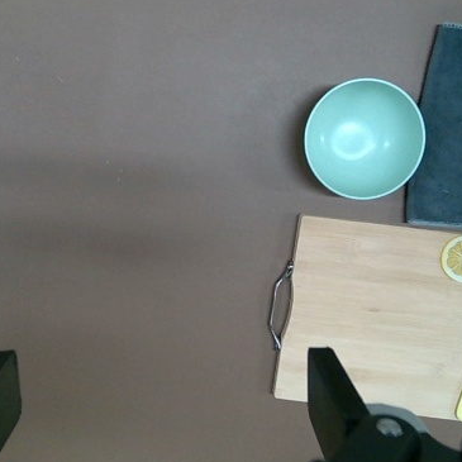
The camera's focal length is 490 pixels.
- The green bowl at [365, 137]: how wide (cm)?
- About 13.3 cm.
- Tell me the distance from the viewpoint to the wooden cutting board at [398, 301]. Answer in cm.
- About 60.0 cm.
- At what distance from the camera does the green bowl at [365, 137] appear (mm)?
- About 578 mm.
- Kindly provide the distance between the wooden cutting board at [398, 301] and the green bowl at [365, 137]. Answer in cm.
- About 20.8 cm.
